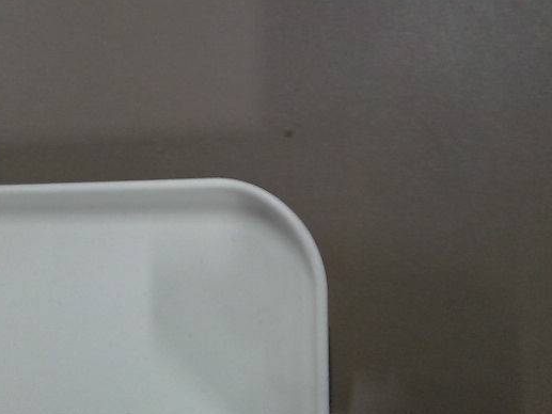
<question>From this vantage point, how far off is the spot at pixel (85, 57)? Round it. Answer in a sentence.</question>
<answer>In this image, the depth of the spot at pixel (85, 57) is roughly 22 cm.</answer>
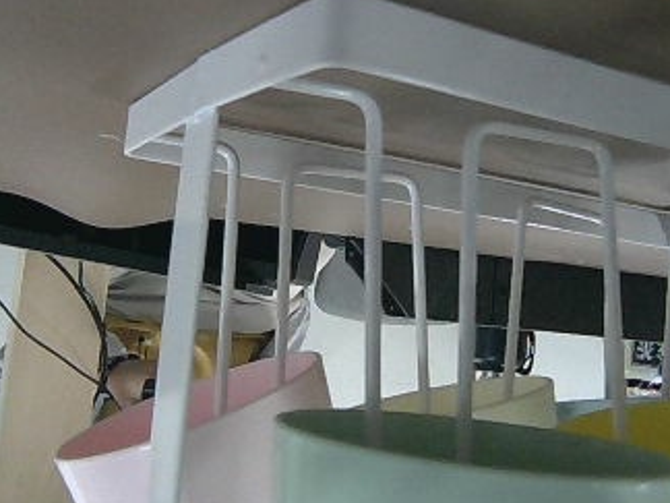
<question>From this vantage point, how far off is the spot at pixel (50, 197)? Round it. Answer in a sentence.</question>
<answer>In this image, the depth of the spot at pixel (50, 197) is roughly 50 cm.</answer>
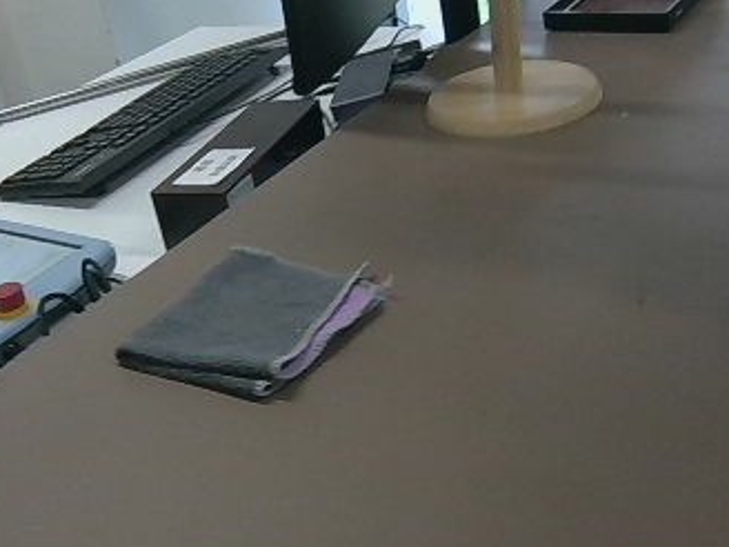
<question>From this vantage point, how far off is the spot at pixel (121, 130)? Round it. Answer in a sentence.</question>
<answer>In this image, the depth of the spot at pixel (121, 130) is roughly 125 cm.</answer>
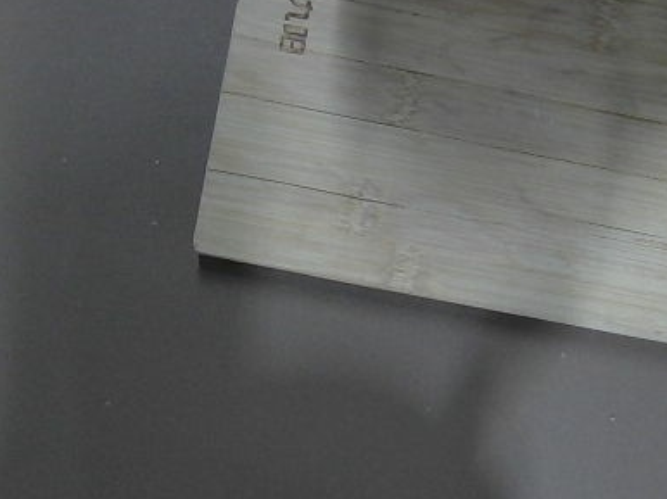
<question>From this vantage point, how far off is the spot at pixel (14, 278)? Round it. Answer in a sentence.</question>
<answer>In this image, the depth of the spot at pixel (14, 278) is roughly 34 cm.</answer>
